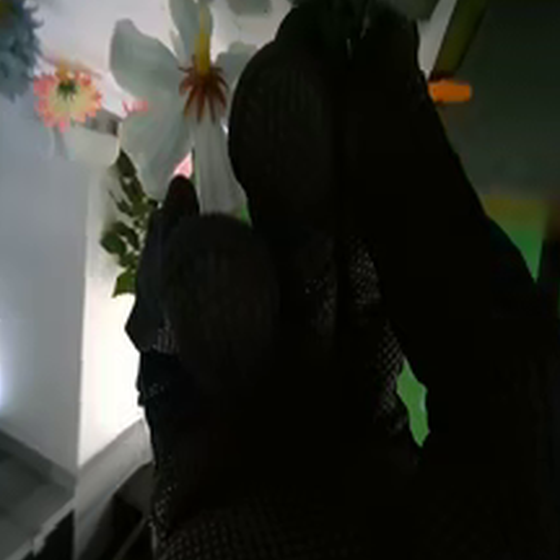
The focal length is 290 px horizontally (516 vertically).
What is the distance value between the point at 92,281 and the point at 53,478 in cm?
112.2

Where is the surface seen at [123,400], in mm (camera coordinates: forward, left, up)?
(3196, 1698, -734)

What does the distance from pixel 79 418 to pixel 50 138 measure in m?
1.418

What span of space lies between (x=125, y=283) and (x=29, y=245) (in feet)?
2.718

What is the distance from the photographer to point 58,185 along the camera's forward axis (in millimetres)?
2576

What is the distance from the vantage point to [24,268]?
2676 millimetres

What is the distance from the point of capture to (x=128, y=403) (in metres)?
3.274

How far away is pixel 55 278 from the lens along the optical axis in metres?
2.632

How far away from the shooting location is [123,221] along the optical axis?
9.022ft

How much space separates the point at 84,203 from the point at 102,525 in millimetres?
1875

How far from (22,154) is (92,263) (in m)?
0.807

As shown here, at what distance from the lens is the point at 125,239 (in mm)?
2755

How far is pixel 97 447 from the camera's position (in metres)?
2.927

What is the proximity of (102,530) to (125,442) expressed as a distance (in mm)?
513

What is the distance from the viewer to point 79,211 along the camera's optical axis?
8.405 feet

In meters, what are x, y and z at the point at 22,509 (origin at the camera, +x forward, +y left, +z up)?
(2.514, 2.179, -1.091)

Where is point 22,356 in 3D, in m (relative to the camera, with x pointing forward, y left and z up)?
(2.737, 2.385, -0.397)

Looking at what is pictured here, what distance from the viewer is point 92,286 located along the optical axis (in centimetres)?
267.1
